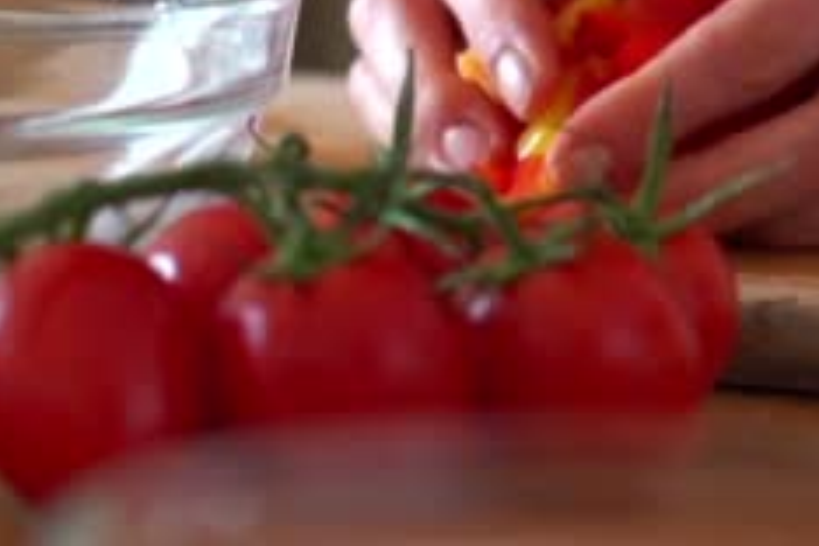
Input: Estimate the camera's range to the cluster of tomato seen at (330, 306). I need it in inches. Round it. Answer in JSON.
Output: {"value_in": 35}
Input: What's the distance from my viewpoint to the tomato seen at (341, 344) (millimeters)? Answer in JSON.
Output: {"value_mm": 888}
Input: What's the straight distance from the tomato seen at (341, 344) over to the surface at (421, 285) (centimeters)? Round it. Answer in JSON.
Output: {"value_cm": 2}
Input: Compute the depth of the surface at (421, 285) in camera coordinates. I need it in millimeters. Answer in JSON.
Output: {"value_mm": 899}
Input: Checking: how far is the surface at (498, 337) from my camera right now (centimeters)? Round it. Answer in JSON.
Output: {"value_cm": 90}
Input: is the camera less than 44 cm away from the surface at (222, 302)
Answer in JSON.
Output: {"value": false}
